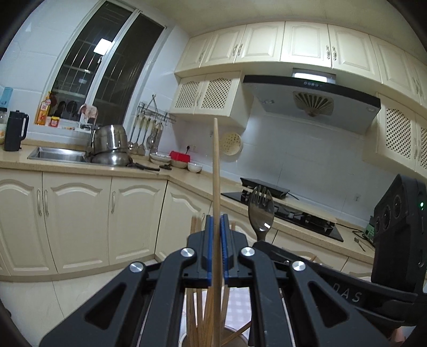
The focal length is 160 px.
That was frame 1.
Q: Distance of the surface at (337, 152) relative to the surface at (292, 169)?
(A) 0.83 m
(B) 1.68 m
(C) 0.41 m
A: C
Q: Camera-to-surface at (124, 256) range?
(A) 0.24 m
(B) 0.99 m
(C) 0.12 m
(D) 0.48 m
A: B
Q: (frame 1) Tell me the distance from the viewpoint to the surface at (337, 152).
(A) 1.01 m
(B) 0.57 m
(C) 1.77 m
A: A
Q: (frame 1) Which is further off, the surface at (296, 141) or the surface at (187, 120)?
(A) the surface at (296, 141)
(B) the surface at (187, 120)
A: B
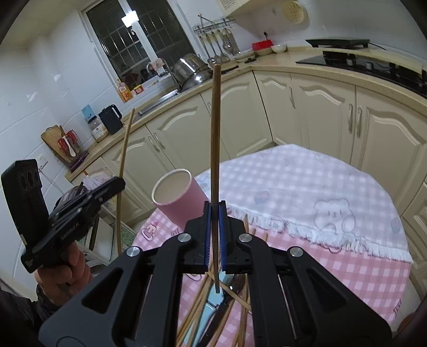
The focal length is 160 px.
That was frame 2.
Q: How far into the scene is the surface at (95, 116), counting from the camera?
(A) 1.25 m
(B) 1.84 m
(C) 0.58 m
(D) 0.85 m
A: A
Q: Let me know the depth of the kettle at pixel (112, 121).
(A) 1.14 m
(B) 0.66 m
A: A
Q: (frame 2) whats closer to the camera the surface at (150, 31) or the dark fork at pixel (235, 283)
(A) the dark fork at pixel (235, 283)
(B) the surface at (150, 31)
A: A
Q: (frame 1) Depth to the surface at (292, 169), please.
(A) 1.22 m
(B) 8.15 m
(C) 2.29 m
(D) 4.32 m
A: A
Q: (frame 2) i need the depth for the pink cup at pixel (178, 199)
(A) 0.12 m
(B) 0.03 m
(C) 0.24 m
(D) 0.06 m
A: C
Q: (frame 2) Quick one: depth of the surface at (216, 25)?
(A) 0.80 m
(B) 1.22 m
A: B
